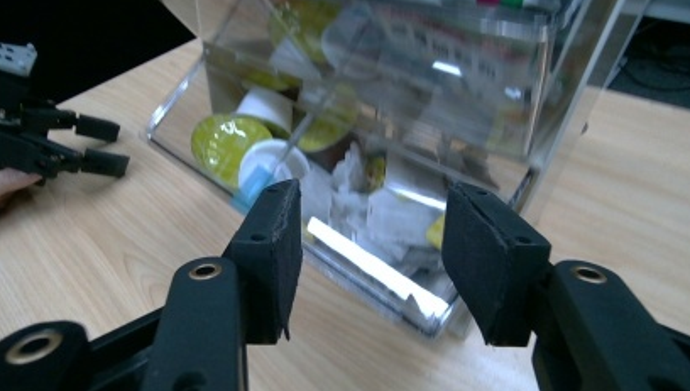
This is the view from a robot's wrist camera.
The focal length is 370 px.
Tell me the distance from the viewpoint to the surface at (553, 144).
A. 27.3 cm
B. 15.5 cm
B.
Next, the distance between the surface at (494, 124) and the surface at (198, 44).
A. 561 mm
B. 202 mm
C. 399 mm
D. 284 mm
A.
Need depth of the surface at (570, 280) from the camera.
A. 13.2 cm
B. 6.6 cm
B.
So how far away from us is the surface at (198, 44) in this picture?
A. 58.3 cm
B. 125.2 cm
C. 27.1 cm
A.
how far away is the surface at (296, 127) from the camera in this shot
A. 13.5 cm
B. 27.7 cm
B.
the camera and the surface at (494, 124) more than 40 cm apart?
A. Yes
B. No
B.
